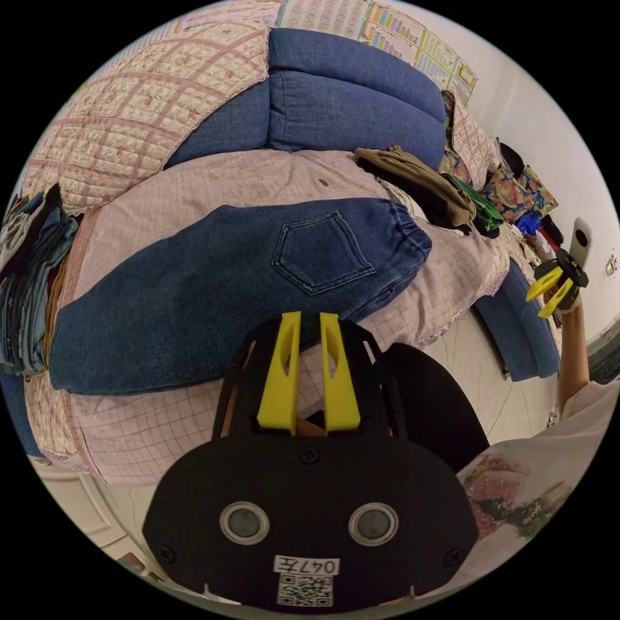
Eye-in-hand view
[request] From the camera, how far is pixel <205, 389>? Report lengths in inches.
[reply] 7.3
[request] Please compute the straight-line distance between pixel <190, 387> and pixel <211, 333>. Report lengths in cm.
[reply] 7.3
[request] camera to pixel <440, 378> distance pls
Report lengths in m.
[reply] 0.226
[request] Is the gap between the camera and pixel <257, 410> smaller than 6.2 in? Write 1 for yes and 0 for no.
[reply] 1
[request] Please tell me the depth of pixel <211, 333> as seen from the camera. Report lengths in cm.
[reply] 19.6
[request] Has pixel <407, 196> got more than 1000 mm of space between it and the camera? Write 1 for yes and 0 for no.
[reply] 0
